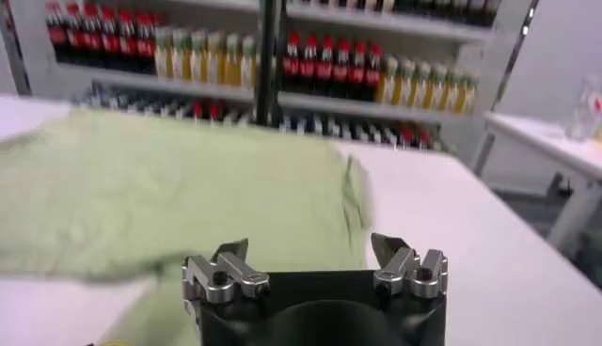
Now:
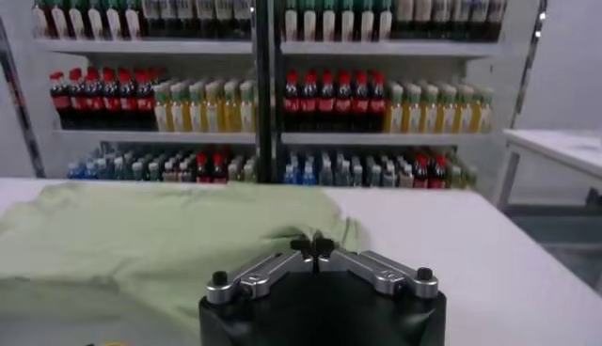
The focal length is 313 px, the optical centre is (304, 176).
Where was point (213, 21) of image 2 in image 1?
out of view
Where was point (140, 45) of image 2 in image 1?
out of view
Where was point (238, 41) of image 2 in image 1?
out of view
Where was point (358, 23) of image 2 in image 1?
out of view
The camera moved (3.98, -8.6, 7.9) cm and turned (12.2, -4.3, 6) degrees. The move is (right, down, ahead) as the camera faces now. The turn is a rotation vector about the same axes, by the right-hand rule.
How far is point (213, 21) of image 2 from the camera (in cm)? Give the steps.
Same point in image 1: out of view, so can't triangulate
Estimated depth ≈ 122.7 cm
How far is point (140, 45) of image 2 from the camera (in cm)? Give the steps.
Same point in image 1: out of view, so can't triangulate
Estimated depth ≈ 121.9 cm
